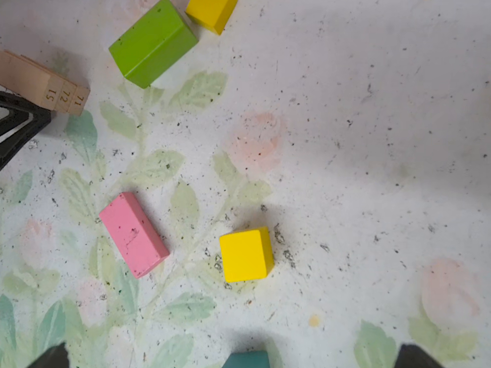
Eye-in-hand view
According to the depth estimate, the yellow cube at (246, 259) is 22.2 centimeters from the camera.
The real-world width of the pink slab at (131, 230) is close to 3.3 centimeters.
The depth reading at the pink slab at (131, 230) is 26.5 centimeters.
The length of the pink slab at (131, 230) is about 6.1 centimeters.
